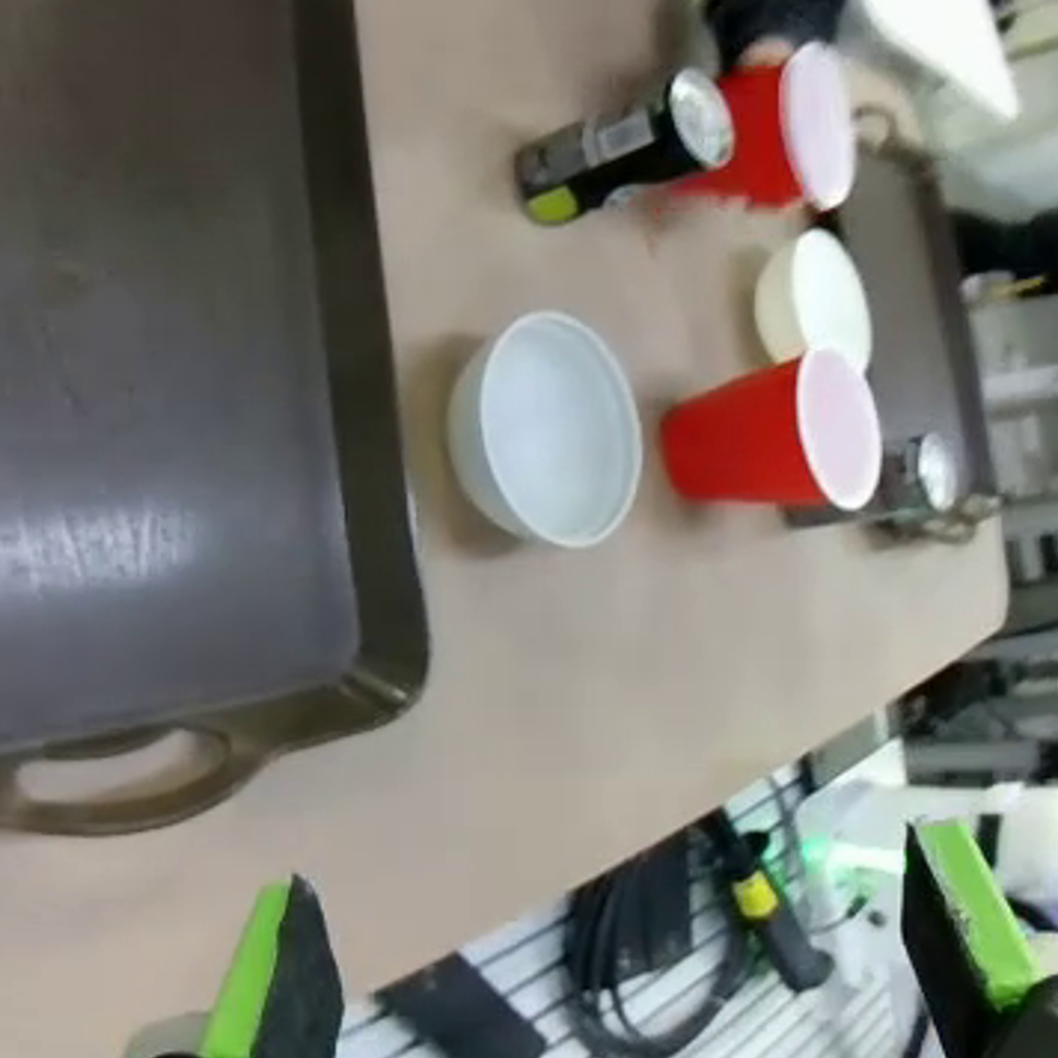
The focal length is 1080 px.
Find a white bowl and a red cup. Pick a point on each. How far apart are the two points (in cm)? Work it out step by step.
White bowl: at (542, 417), depth ≈ 57.7 cm
Red cup: at (786, 432), depth ≈ 60.8 cm
Difference in the image plane ≈ 14.0 cm
Depth difference = 60.8 - 57.7 = 3.1 cm
Straight-line distance = sqrt(difference in the image plane^2 + depth difference^2) = sqrt(14.0^2 + 3.1^2) = 14.3 cm
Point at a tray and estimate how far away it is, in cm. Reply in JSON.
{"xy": [52, 417], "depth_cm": 38.0}
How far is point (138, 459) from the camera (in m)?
0.409
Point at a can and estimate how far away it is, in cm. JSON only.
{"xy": [673, 135], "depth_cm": 55.3}
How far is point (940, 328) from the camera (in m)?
1.037
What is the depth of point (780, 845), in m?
0.945
